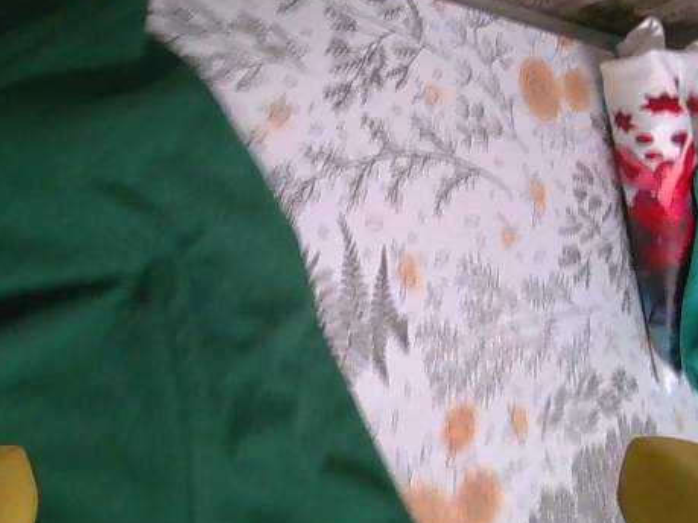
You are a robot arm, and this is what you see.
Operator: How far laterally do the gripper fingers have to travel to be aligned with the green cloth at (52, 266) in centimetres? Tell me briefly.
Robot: Best guess: 8.3 cm to the left.
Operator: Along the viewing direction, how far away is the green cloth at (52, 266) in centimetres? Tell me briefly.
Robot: Looks like 18.1 cm.
